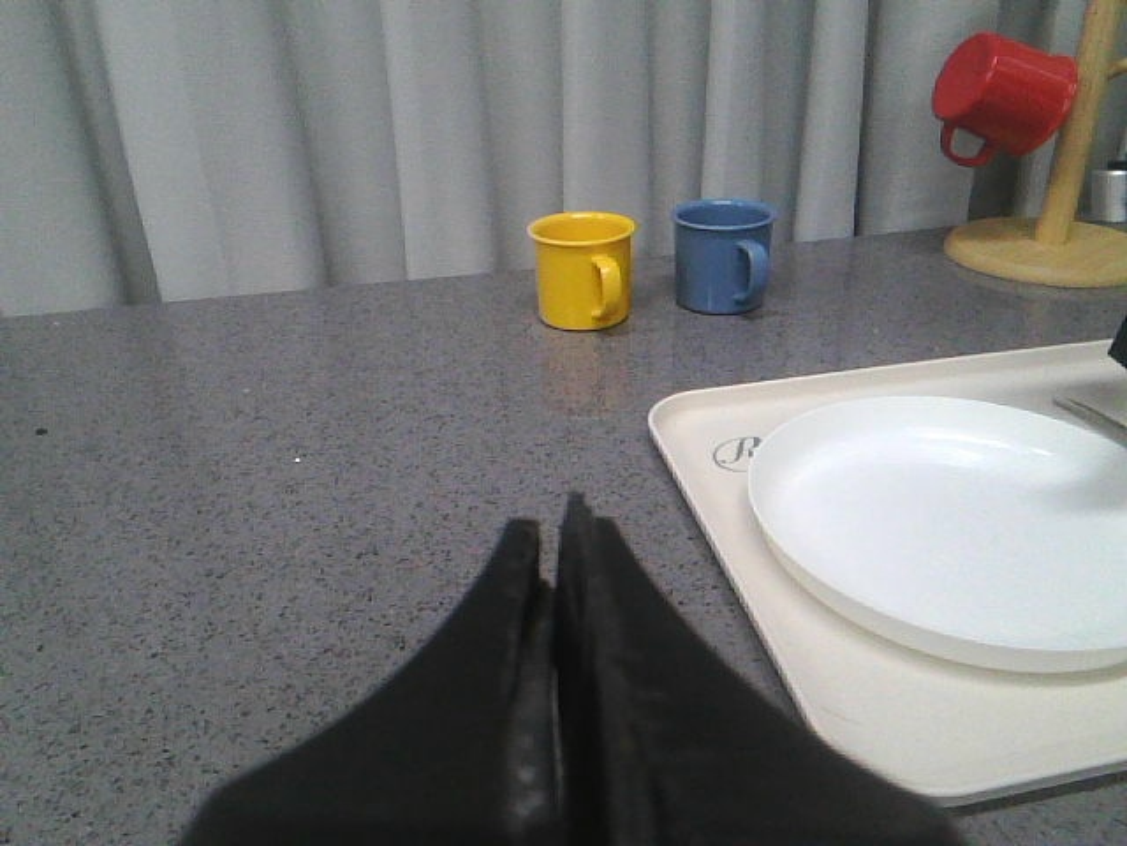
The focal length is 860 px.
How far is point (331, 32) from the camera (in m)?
0.65
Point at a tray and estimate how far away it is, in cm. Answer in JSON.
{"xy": [844, 707], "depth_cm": 30.1}
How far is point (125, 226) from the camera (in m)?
0.69
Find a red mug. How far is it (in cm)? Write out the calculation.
Pixel: (999, 94)
Opposite edges: (934, 85), (1061, 126)
Size in the image = √((1061 - 934)² + (126 - 85)²) = 133 px
True size ≈ 9.7 cm
Depth = focal length × true size / size in the image = 860 × 9.7 / 133 = 62.7 cm
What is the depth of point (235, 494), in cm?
44.2
